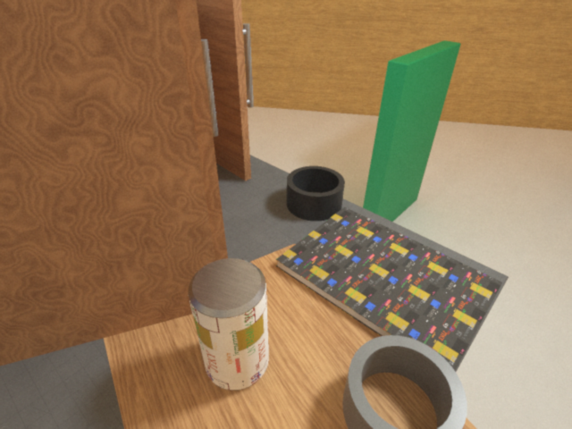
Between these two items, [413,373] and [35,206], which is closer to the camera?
[35,206]

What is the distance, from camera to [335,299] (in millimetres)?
429

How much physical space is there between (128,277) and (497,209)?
87.30 inches

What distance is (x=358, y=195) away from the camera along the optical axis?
218.3cm

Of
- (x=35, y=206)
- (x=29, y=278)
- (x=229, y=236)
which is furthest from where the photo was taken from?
(x=229, y=236)

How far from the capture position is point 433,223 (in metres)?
1.96

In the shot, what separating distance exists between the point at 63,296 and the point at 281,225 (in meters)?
0.31

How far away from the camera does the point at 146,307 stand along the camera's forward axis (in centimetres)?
39.0

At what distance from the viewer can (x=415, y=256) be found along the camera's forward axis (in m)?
0.48

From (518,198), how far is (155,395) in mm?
2409

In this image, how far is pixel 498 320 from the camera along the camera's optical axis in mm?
1458

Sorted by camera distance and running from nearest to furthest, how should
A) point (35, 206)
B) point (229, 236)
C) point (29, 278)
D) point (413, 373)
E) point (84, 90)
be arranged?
point (84, 90) < point (35, 206) < point (29, 278) < point (413, 373) < point (229, 236)

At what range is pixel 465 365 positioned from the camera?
4.265ft

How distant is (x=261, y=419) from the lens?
12.93 inches

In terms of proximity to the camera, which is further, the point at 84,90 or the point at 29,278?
the point at 29,278

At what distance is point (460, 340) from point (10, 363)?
47.6 centimetres

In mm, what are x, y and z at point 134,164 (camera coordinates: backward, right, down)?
(-294, -125, -41)

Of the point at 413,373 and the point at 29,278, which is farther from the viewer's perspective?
the point at 413,373

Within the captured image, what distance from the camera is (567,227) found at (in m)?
1.95

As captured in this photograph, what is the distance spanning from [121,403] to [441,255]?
0.42m

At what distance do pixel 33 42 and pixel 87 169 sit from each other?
0.305 ft

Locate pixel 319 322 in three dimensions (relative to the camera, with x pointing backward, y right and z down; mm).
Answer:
(-414, 39, 126)

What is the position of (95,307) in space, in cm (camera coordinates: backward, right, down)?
(-36.5, -19.7, 9.5)
